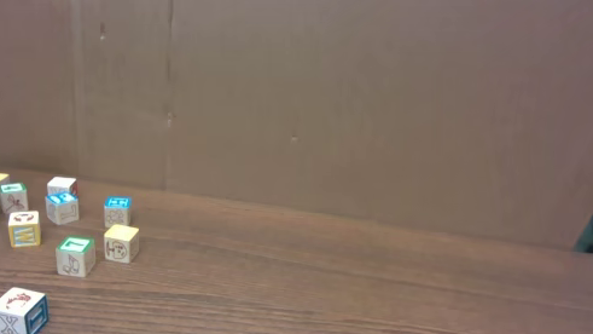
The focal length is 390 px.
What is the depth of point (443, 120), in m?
0.564
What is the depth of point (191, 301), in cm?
40.0
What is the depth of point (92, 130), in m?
0.622
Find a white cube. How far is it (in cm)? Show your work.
Position in the image: (60, 201)
Opposite edges: (61, 192), (63, 223)
Span in the image = √((63 - 61)² + (223 - 192)²) = 31 px
Physical span ≈ 3.9 cm
Distance from the camera = focal length · physical span / span in the image = 390 · 3.9 / 31 = 49.1 cm
